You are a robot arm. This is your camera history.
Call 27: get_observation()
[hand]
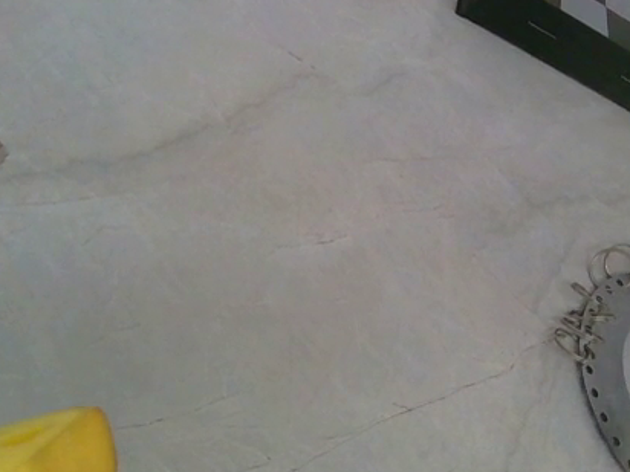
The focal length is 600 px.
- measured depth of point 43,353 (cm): 21
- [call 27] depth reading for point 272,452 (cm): 22
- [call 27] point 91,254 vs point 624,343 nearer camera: point 91,254
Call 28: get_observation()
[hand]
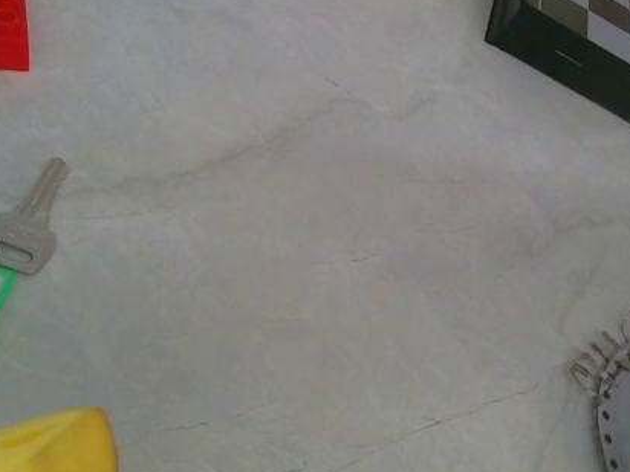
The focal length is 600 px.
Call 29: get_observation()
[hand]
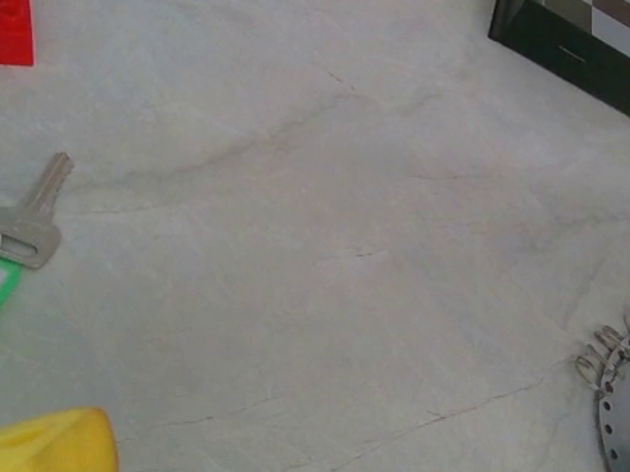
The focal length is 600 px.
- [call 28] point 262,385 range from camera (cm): 24
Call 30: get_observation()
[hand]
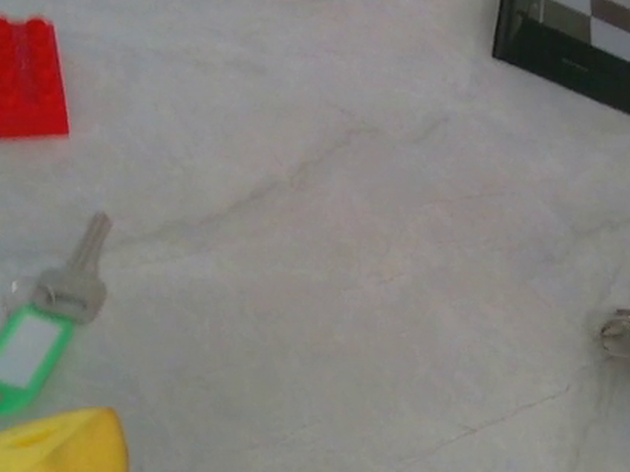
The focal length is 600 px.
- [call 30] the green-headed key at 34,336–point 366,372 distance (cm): 13
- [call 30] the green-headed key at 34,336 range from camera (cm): 24
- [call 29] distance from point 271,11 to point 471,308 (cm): 21
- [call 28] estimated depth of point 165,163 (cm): 27
